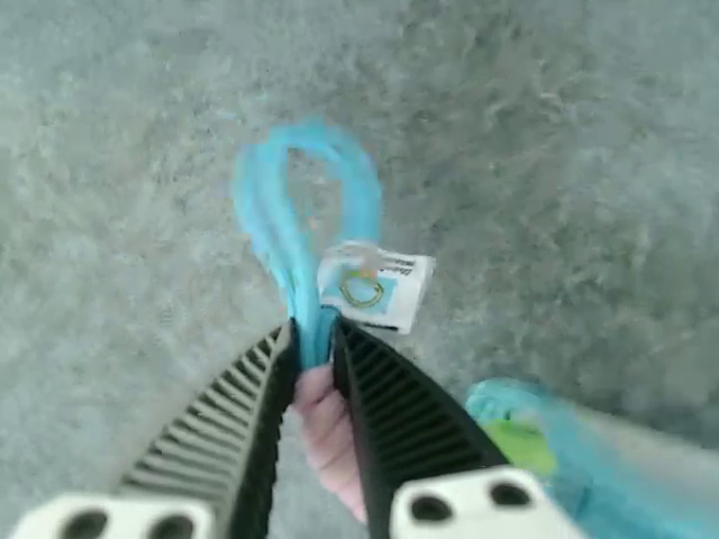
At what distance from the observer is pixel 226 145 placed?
0.203 metres

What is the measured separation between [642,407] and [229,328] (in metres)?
0.172

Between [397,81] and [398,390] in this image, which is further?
[397,81]

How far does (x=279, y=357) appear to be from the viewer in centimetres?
11.2

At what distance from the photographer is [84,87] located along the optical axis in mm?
204

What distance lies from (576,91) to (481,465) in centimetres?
16.2

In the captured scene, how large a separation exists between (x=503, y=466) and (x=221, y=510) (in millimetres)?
43

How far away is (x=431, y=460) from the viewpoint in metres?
0.084

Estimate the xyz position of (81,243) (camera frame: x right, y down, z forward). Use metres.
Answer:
(-0.114, -0.012, 0.212)

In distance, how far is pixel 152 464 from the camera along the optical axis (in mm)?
83

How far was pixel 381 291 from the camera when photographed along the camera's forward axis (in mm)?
141

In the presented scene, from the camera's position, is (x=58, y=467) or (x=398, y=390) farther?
(x=58, y=467)

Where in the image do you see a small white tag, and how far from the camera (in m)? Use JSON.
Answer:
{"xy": [373, 288], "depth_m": 0.140}

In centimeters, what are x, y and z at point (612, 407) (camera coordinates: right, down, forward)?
(10.5, 5.5, 20.7)

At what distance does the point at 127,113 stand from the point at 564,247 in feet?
0.594

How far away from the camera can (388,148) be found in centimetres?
19.9

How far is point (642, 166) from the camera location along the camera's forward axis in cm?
19.4
